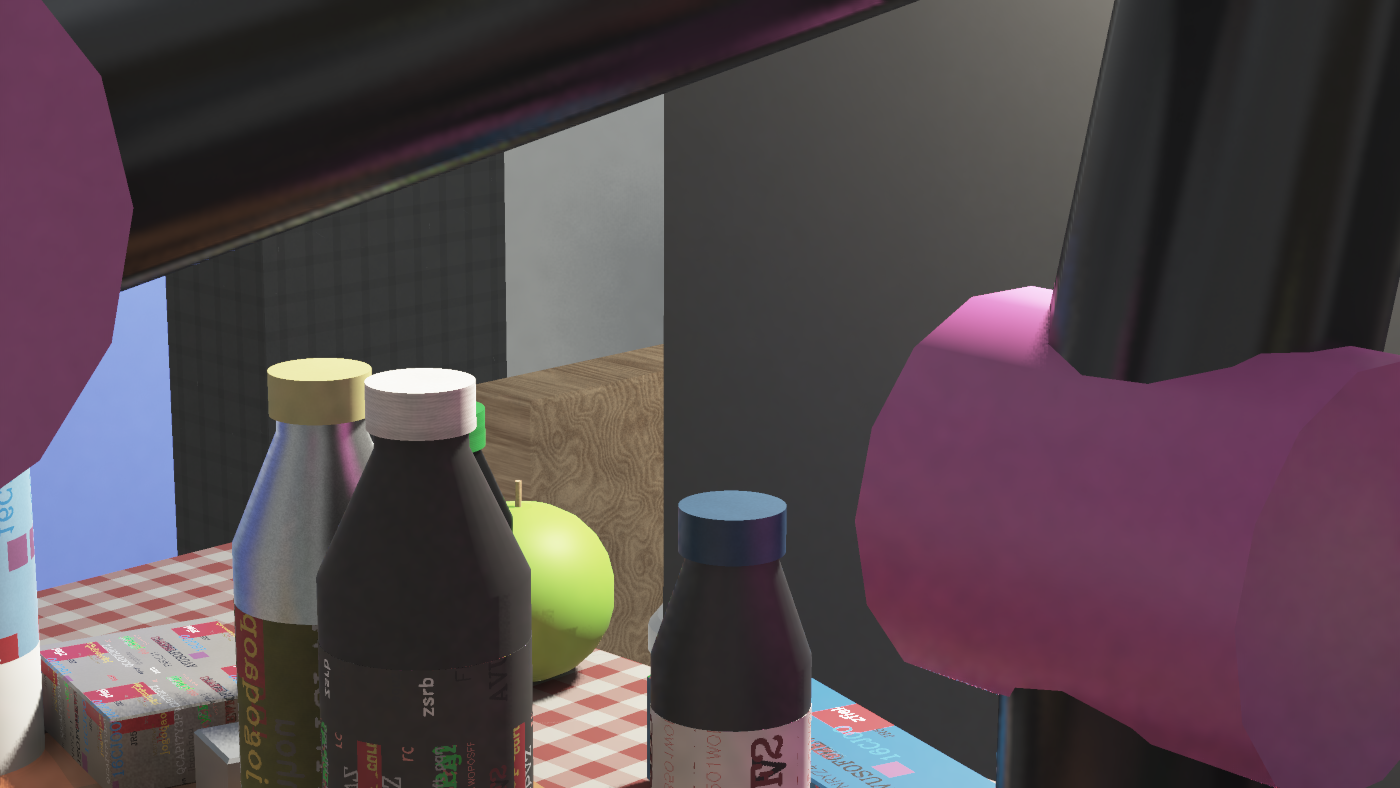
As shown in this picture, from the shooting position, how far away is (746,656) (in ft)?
2.320

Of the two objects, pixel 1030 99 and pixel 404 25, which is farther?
pixel 1030 99

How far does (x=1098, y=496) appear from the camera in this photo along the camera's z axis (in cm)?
60.3

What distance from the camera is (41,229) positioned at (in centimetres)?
44.1

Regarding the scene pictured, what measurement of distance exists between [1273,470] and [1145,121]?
0.312ft

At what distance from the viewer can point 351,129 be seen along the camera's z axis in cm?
48.2

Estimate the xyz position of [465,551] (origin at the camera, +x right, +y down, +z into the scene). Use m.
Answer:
(-0.063, 0.042, 0.694)

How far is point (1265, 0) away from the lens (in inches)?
23.87

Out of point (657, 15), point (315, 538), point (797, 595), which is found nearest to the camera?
point (657, 15)

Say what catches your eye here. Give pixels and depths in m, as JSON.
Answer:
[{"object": "bottle", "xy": [731, 654], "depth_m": 0.707}]

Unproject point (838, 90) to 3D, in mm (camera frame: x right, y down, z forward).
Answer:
(68, -148, 1268)

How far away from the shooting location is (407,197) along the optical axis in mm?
3077

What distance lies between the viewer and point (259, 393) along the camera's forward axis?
9.796 ft

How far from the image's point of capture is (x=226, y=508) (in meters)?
3.070

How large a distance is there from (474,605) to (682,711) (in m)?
0.066

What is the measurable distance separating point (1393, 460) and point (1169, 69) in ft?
0.348

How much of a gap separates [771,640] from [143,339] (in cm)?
59.4

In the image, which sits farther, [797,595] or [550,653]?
[797,595]
